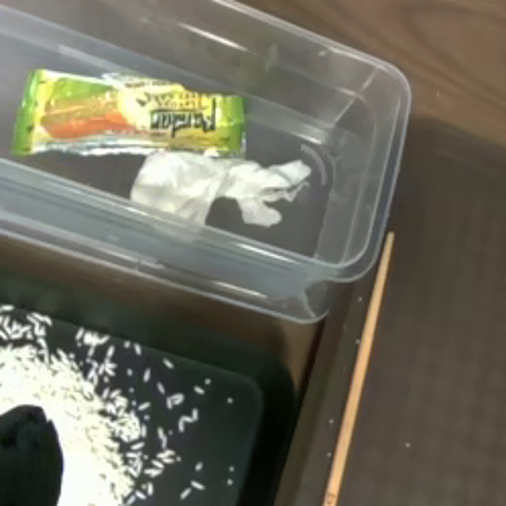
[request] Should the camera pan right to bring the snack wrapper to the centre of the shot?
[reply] No.
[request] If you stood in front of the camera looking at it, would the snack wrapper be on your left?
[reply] No.
